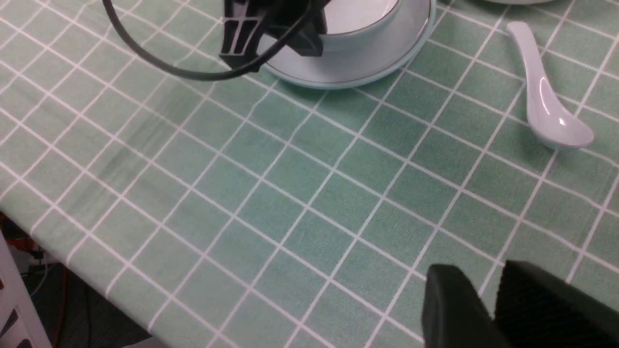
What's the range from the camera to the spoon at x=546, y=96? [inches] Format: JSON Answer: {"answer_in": 14.3}
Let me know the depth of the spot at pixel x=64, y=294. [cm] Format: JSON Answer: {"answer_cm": 105.7}
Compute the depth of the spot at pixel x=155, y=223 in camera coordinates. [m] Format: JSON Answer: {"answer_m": 0.373}
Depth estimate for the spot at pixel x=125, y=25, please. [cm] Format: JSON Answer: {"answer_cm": 46.4}
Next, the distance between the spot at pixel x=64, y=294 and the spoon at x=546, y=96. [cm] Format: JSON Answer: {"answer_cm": 111.0}
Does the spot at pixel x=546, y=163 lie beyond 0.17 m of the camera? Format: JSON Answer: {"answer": true}
